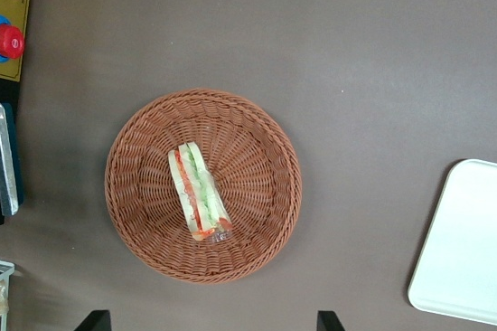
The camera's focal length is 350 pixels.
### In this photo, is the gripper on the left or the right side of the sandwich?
Right.

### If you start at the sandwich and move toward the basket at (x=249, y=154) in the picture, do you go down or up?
Up.

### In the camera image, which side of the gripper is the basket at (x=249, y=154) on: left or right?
Right.

